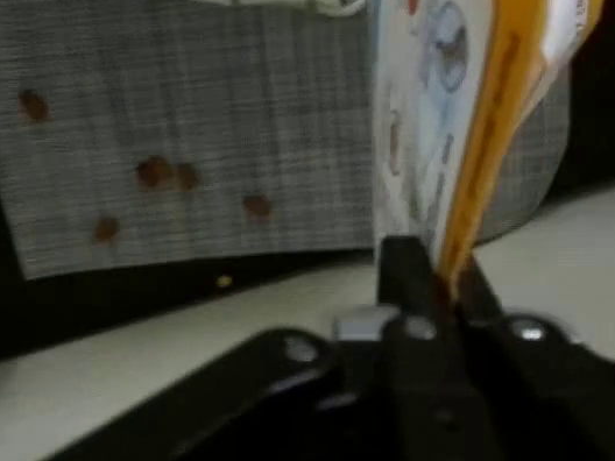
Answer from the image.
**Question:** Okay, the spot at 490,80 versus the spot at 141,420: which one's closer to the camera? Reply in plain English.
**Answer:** The spot at 141,420.

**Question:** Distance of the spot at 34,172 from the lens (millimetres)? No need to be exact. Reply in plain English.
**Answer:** Depth: 490 mm.

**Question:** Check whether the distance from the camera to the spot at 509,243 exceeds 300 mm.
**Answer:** yep

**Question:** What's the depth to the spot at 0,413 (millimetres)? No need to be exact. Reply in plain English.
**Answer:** The depth is 528 mm.

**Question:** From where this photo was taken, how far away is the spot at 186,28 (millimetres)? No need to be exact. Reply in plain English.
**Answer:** The depth is 458 mm.

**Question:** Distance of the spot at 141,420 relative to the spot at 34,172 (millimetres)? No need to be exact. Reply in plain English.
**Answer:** Best guess: 414 mm.

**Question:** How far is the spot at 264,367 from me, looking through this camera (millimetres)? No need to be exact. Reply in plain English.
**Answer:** It's roughly 115 mm from the lens.

